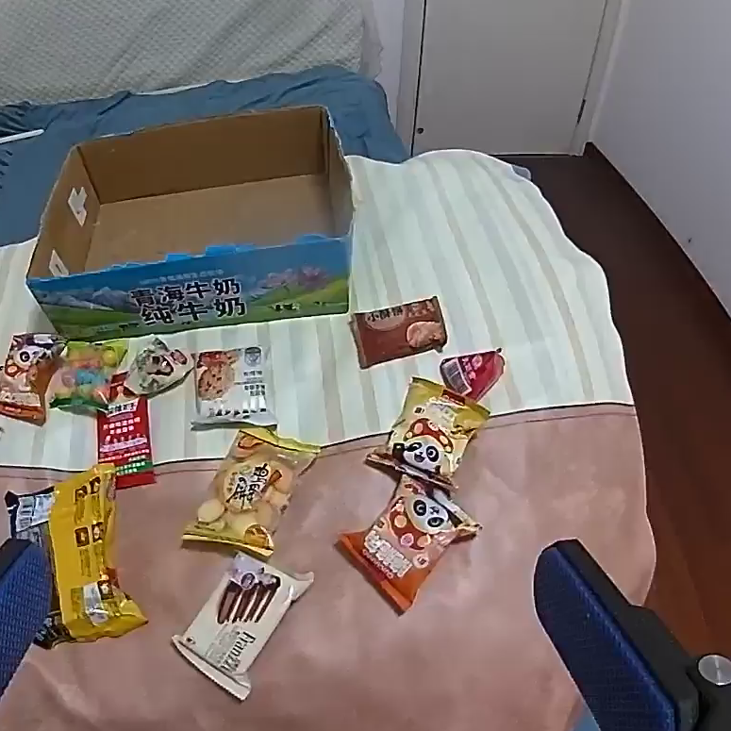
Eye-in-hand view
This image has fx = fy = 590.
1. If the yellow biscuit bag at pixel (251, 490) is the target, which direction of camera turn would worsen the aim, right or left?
Right
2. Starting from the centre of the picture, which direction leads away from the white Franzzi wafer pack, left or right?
Right
